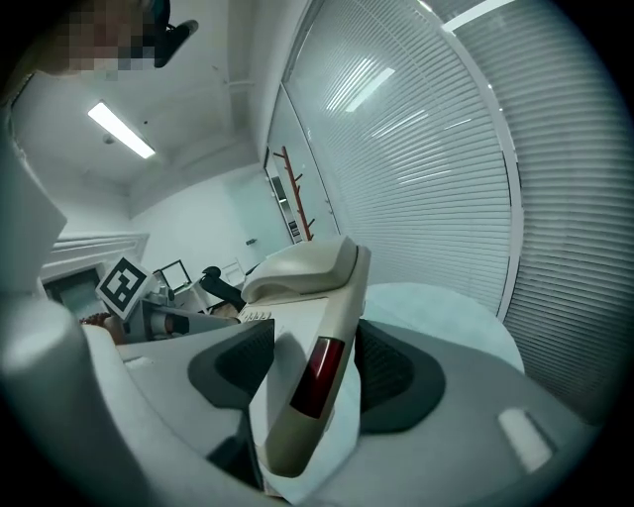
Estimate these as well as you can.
How far back from the lens is the spot at <192, 197>? No need to be exact. Write numbers in words. Two hundred eighteen centimetres.
From the viewpoint of this shot, is the spot at <450, 317> under 80 centimetres away? Return a boolean. True
Looking at this photo, what's the depth of the spot at <362, 231>? No need to be exact. Write numbers in words. Ninety-six centimetres.
Give an estimate of the distance between the spot at <450, 317> and the spot at <386, 258>. No need to be exact. Write numbers in words. Fifty-one centimetres.
From this vantage point, how far off is the spot at <188, 245>? No need to be exact. Write numbers in words. Two hundred twenty-seven centimetres.
